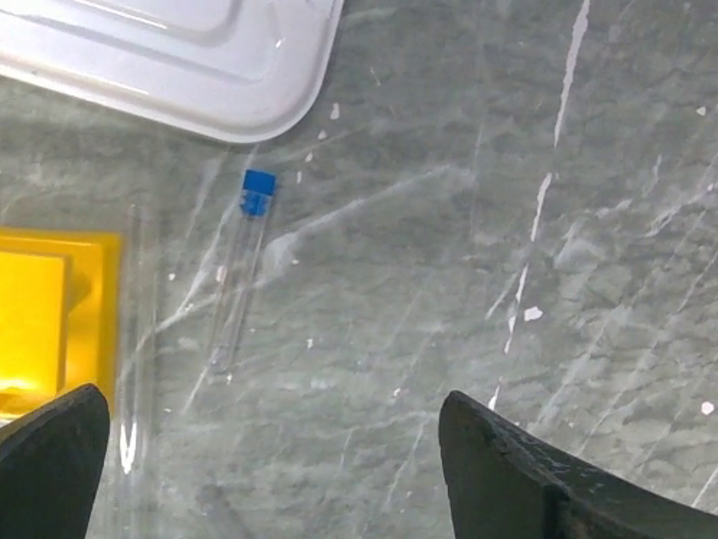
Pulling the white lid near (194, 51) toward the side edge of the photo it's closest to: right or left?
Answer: Left.
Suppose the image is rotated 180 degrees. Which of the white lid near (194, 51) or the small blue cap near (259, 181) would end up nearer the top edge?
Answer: The small blue cap.
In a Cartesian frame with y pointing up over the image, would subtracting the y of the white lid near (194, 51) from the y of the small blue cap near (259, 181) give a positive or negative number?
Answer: Negative.
